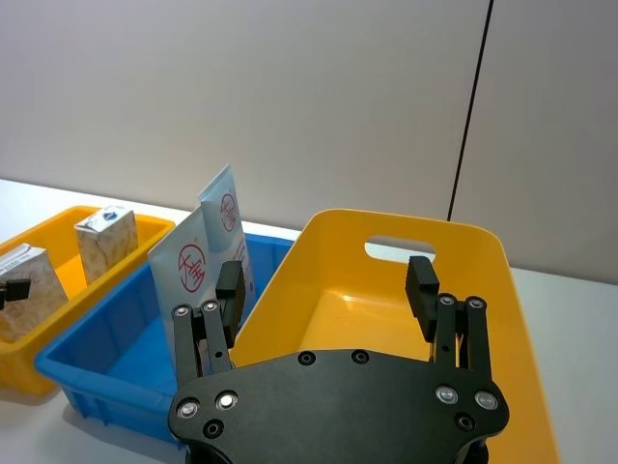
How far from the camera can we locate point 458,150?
481 millimetres

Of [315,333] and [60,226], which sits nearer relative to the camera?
[315,333]

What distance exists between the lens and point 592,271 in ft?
1.662

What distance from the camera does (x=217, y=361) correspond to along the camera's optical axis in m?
0.138

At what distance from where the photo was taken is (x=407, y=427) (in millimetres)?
104

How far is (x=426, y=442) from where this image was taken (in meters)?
0.101

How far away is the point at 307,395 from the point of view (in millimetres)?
112

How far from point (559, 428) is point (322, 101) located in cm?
44.2

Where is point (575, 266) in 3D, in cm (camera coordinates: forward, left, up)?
(51.1, -36.0, -5.0)

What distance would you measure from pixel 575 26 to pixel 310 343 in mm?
432

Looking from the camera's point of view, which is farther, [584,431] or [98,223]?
[98,223]

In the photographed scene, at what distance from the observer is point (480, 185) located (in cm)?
49.4

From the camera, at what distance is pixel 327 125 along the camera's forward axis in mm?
520

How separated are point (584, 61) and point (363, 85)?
0.237 metres

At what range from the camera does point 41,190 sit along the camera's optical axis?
0.722 m

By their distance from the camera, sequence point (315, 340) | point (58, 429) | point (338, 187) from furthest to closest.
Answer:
point (338, 187)
point (315, 340)
point (58, 429)

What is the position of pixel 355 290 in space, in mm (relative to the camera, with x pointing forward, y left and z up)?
(481, -57, -77)

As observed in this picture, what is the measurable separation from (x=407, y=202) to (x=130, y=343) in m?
0.394

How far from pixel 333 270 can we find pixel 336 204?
0.139m

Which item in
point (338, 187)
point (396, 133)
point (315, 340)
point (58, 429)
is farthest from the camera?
point (338, 187)

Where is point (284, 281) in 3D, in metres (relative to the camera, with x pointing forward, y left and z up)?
(0.354, 0.025, -0.048)

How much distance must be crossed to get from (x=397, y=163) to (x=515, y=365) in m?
0.311

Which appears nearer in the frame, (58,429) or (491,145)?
(58,429)
